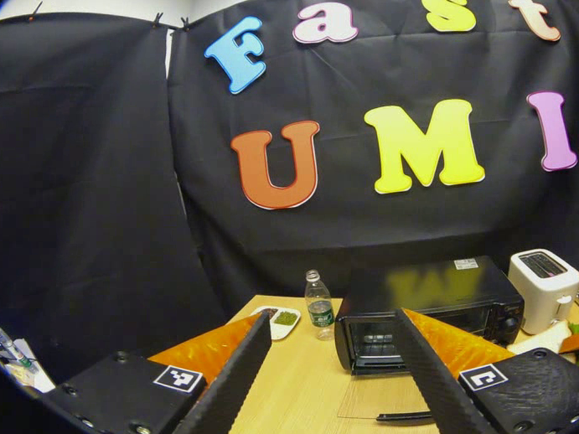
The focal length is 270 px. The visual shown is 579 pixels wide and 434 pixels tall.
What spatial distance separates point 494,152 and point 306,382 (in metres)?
0.84

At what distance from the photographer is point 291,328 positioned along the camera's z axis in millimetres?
631

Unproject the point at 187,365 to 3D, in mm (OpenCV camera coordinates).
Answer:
(-46, 70, 90)

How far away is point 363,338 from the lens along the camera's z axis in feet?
1.58

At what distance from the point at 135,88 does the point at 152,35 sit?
311mm

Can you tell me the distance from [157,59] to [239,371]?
1133 millimetres

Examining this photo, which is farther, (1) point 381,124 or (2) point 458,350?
(1) point 381,124

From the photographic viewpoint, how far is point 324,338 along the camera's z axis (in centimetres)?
58.0

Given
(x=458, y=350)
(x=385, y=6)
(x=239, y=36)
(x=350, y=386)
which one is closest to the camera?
(x=458, y=350)

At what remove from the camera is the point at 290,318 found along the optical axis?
0.67m

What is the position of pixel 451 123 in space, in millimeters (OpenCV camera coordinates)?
(459, -306, 625)

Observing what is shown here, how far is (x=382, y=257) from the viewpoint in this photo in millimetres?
737

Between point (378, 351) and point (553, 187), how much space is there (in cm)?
74.7

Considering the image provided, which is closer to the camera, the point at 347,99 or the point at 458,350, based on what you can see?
the point at 458,350

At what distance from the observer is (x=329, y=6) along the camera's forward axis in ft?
2.07

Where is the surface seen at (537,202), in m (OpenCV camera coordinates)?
(0.734, -0.035, 0.544)

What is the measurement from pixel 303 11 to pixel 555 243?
124.4 cm

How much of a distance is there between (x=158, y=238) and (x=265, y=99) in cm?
61.9

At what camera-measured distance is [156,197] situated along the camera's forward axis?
0.82 meters

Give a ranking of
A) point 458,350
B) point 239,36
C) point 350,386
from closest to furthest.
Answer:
point 458,350, point 350,386, point 239,36

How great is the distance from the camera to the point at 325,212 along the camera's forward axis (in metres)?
0.79

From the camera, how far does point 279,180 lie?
0.82 m

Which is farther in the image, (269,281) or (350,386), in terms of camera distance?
(269,281)
